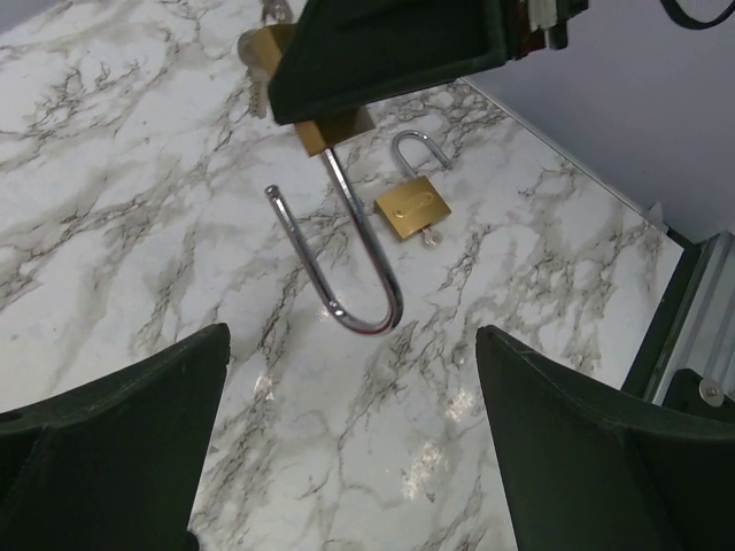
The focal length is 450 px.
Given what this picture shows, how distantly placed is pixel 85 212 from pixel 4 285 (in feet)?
0.282

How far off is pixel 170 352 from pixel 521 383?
0.090 metres

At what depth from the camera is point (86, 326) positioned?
366mm

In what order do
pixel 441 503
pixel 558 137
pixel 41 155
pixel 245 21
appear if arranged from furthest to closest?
pixel 558 137 → pixel 245 21 → pixel 41 155 → pixel 441 503

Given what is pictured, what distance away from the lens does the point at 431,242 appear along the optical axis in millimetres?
459

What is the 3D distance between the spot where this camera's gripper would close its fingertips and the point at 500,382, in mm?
50

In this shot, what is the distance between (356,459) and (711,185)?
506 mm

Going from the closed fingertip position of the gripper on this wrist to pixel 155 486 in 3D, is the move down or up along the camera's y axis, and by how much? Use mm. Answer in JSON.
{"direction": "down", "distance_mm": 28}

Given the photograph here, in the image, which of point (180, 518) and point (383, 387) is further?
point (383, 387)

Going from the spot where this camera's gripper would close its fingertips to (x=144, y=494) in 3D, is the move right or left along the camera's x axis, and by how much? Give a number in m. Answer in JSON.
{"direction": "left", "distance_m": 0.042}

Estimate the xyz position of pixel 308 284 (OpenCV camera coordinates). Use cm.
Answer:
(-5.8, 0.3, 42.0)

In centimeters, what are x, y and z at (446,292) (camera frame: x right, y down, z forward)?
(7.5, 1.1, 44.9)

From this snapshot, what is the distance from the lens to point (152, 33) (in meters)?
0.483

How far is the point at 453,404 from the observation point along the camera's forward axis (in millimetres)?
410

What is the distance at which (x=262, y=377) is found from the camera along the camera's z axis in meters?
0.382

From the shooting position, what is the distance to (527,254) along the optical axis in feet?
1.597

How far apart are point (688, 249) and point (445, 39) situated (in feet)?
1.889

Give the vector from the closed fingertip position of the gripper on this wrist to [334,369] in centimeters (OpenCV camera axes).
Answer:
(-2.5, 5.9, 24.9)

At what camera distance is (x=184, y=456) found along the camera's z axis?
11.5cm

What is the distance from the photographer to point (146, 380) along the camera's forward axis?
0.322 ft

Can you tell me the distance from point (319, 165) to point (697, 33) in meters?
0.384

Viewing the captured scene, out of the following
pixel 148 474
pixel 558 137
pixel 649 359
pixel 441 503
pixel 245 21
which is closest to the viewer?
pixel 148 474

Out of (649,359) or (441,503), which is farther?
(649,359)

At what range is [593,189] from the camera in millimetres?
541

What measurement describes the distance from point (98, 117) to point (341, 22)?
0.403m

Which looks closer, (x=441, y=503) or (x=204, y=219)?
(x=441, y=503)

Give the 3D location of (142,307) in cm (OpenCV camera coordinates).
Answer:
(-19.4, 2.2, 38.1)
